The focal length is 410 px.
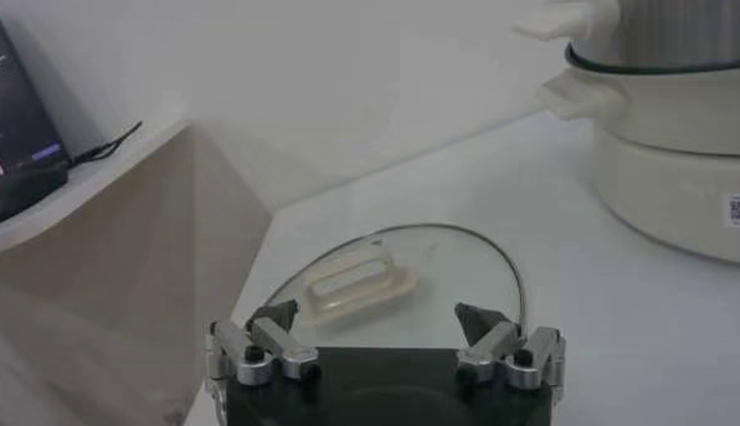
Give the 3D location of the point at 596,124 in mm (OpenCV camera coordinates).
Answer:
(193, -75, 348)

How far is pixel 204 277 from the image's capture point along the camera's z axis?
79.2 centimetres

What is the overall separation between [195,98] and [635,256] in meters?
0.61

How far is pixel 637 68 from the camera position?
0.26m

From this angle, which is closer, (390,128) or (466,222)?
(466,222)

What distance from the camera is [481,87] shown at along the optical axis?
2.013 feet

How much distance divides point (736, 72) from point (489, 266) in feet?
0.72

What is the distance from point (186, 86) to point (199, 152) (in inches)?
4.21

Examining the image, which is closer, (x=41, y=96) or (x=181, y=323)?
(x=41, y=96)

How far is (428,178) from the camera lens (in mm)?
582

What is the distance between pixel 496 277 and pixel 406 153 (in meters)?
0.34

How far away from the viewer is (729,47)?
21.8 centimetres

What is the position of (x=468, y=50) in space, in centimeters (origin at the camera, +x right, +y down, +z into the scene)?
(14.3, -23.5, 59.0)

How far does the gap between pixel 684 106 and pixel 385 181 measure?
41.8 centimetres

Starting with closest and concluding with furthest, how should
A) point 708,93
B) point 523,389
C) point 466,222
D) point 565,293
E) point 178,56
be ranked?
point 523,389 → point 708,93 → point 565,293 → point 466,222 → point 178,56

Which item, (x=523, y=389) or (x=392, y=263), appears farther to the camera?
(x=392, y=263)

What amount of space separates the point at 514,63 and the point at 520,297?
39.6 cm

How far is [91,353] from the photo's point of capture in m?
0.88

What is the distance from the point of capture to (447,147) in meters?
0.65

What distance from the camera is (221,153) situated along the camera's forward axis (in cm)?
67.3

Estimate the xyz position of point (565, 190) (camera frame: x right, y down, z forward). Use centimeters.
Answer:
(20.8, -2.4, 43.7)

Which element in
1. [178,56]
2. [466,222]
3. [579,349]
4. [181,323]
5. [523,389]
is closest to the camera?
[523,389]

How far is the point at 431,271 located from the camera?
1.334ft
